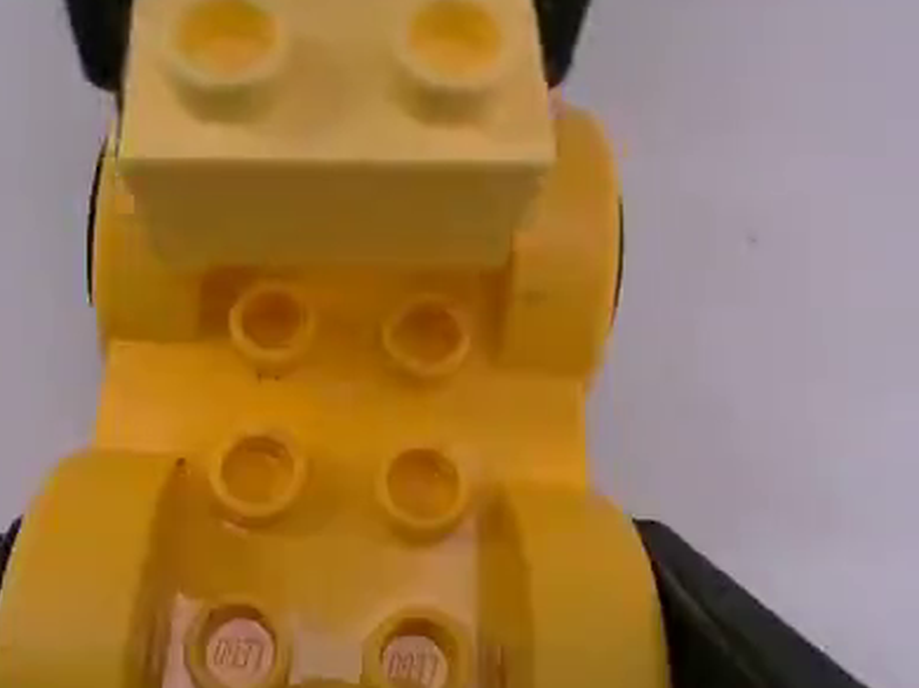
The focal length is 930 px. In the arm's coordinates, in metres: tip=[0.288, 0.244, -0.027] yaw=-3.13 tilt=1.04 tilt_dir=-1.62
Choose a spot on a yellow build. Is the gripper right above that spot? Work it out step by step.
Yellow build: at (330, 567)
Where the gripper would land: (331, 581)
Error right in the picture ≈ -0.001 m
Error up in the picture ≈ 0.000 m
Picture right, in the arm's axes = (cos(yaw), sin(yaw)) = (cos(-3.13), sin(-3.13)) = (-1.000, -0.012)
Picture up, in the arm's axes = (-sin(yaw), cos(yaw)) = (0.012, -1.000)
Move = error right * picture right + error up * picture up = -0.001 * (-1.000, -0.012) + 0.000 * (0.012, -1.000) = (0.001, 0.000) m
Goal = tip + move = (0.288, 0.244) + (0.001, 0.000) = (0.289, 0.244) m
Length of the move = sqrt(0.001^2 + 0.000^2) = 0.001 m
Lined up (within 0.02 m)? 0.001 < 0.02, so yes
